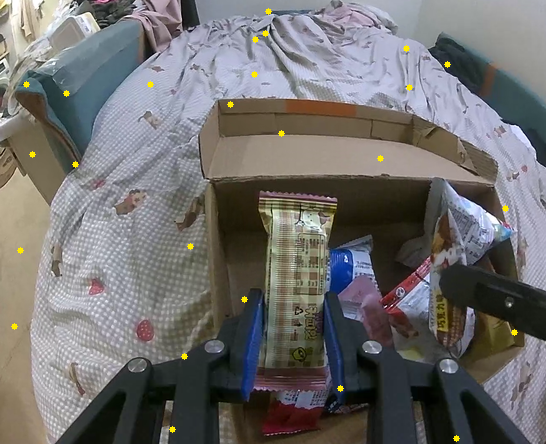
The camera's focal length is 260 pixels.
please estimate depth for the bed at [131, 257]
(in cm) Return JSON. {"result_cm": 26.7}
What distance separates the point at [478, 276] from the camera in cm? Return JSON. {"result_cm": 8.9}
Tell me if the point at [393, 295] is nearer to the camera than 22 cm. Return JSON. {"result": true}
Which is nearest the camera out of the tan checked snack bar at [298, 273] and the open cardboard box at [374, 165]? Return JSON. {"result": "tan checked snack bar"}
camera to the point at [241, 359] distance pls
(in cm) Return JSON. {"result_cm": 7.3}
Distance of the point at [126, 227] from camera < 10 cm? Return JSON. {"result": false}
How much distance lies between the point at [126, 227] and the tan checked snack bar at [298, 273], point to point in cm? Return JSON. {"result_cm": 27.1}
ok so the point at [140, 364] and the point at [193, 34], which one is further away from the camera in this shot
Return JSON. {"result": "point at [193, 34]"}
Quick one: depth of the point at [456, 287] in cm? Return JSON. {"result_cm": 9.8}
